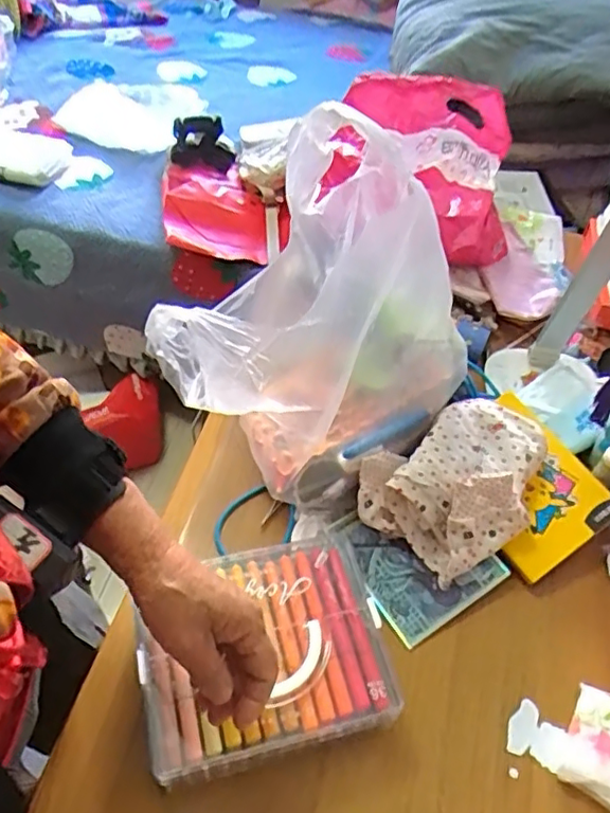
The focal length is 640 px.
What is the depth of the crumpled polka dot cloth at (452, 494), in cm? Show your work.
Edge pixels: (383, 534), (538, 424)
Physical size ≈ 19.4 cm
Size in pixels = √((538 - 383)² + (534 - 424)²) = 190 px
Distance = focal length · physical size / size in pixels = 640 · 19.4 / 190 = 65.3 cm
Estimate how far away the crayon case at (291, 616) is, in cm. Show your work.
Edge pixels: (142, 702), (378, 629)
Physical size ≈ 20.8 cm
Size in pixels = √((378 - 142)² + (702 - 629)²) = 247 px
Distance = focal length · physical size / size in pixels = 640 · 20.8 / 247 = 53.9 cm
